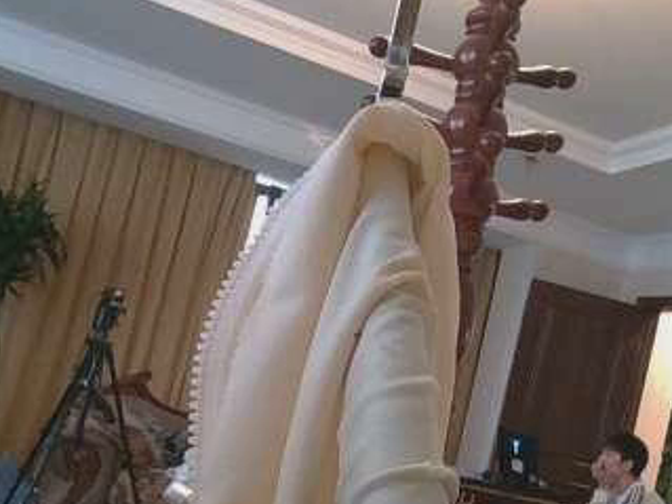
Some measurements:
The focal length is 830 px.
### From the camera, how far is pixel (x=670, y=131)?
It's roughly 12.5 feet from the lens.

### Depth comparison between pixel (x=220, y=85) and pixel (x=477, y=169): which is farther?
I think pixel (x=220, y=85).

### How far is pixel (x=186, y=275) from me, looking through this camera?
It's about 15.4 feet away.

### Depth estimate for pixel (x=647, y=216), please.
Depth: 15.5 feet.

### Quick check: how far is pixel (x=85, y=41) from pixel (x=477, y=169)?
11.4 feet

### What is the direct line distance between pixel (x=171, y=454) and pixel (x=186, y=275)?
My estimate is 4.1 feet.

### pixel (x=85, y=41) further than 20 feet from cam
No

### Compute the depth of pixel (x=171, y=454) in camera coordinates.
I'd estimate 12.2 feet.

